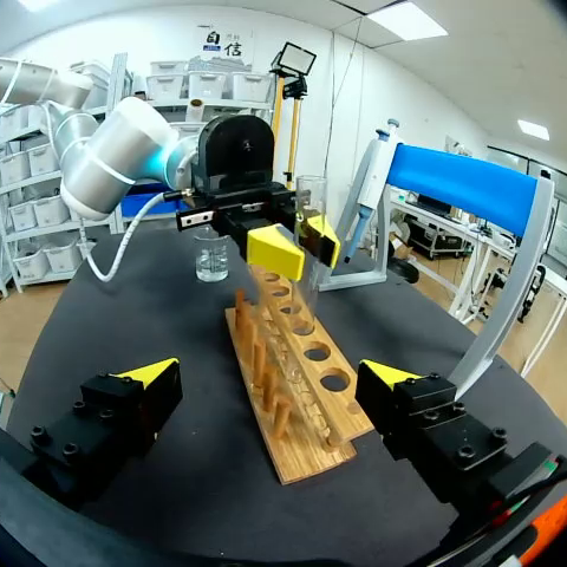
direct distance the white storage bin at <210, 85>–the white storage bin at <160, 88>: 37.9 centimetres.
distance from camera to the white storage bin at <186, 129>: 138.2 centimetres.
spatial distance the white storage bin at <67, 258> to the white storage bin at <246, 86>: 191.9 centimetres.
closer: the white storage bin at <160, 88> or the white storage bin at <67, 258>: The white storage bin at <160, 88>.
